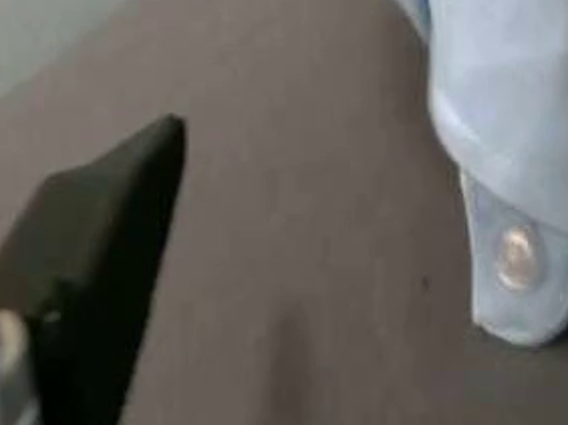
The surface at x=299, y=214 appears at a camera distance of twenty centimetres.
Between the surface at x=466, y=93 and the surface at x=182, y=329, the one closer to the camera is the surface at x=466, y=93.
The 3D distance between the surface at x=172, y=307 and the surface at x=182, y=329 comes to one centimetre.
